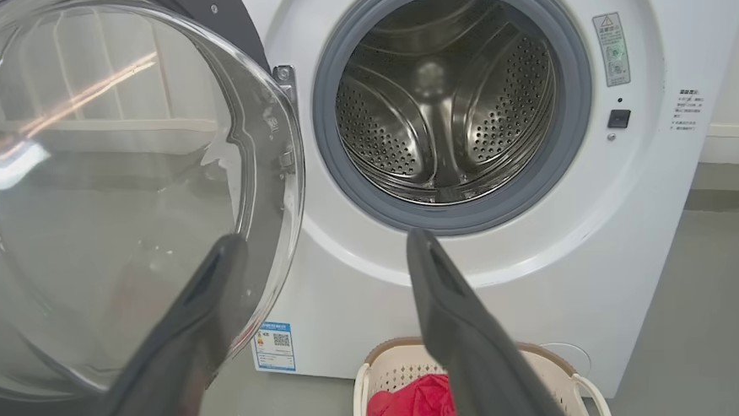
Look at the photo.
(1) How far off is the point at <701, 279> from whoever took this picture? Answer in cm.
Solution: Close to 102.6 centimeters.
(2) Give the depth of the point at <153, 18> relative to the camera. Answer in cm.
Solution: It's roughly 28.0 centimeters from the lens.
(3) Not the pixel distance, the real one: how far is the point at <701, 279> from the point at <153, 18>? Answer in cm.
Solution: They're about 124.6 centimeters apart.
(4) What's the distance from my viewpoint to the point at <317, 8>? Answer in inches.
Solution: Roughly 19.0 inches.
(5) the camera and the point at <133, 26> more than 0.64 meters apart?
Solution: no
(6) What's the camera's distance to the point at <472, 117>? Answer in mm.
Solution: 877 millimeters, roughly.
